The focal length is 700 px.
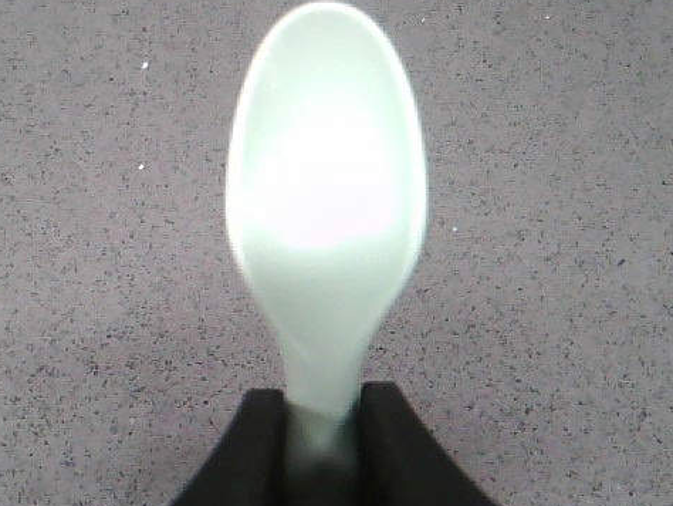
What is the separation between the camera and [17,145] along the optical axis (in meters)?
0.437

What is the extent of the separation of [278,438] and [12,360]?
332 mm

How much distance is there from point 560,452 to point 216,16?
1.172ft

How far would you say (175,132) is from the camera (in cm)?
45.1

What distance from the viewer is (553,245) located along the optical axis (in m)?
0.446

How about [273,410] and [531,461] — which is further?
[531,461]

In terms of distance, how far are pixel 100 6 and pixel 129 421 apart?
0.284 m

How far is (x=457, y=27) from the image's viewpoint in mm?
505

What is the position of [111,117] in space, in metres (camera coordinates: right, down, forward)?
(-0.145, -0.087, 0.451)

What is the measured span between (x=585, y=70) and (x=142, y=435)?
1.242 feet

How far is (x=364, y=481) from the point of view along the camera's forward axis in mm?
108

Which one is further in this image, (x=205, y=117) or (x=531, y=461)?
(x=205, y=117)

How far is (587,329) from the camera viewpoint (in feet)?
1.399

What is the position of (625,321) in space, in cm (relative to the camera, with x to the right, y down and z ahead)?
(17.4, 4.2, 43.0)

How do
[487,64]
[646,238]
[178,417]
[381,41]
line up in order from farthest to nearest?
[487,64], [646,238], [178,417], [381,41]

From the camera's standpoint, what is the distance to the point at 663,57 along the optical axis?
0.510 meters

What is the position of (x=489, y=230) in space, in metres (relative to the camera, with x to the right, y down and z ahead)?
(0.096, -0.014, 0.446)

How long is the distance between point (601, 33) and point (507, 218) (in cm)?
17.0

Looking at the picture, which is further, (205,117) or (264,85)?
(205,117)

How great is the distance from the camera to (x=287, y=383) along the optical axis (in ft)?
0.379

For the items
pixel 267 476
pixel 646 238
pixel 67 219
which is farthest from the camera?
pixel 646 238

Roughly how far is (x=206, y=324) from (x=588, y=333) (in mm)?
226

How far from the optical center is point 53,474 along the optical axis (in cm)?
36.8
